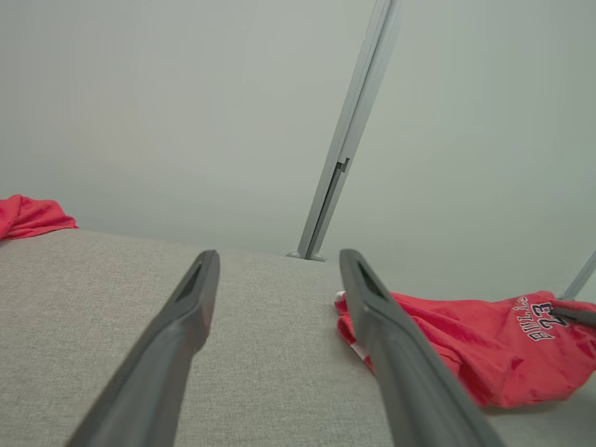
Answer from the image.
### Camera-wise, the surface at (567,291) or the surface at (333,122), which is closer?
The surface at (333,122)

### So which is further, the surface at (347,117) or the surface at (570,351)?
The surface at (347,117)

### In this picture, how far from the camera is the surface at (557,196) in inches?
Approximately 36.0 inches

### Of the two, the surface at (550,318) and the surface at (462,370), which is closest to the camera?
The surface at (462,370)

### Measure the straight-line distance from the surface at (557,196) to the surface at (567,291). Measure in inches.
Approximately 16.4 inches

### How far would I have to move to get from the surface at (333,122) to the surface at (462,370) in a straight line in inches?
Approximately 20.8 inches

